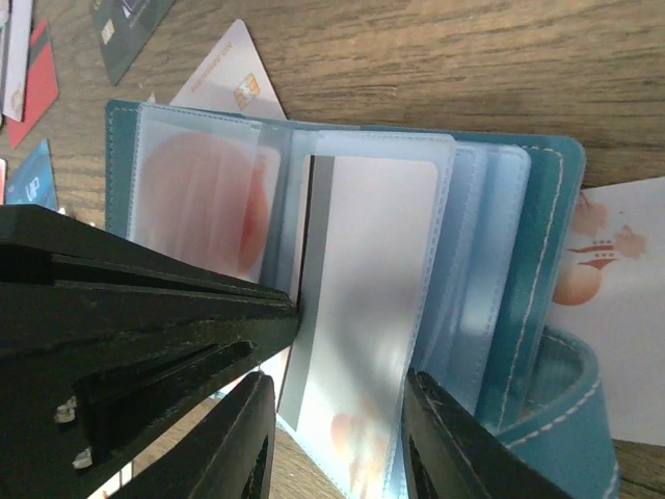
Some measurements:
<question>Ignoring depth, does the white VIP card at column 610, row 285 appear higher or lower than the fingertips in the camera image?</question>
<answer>The white VIP card at column 610, row 285 is higher in the camera image.</answer>
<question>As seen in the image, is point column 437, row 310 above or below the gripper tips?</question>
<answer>In the image, point column 437, row 310 is above the gripper tips.</answer>
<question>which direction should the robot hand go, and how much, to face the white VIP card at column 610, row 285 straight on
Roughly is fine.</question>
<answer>6 centimeters to the right and 3 centimeters up should do it.</answer>
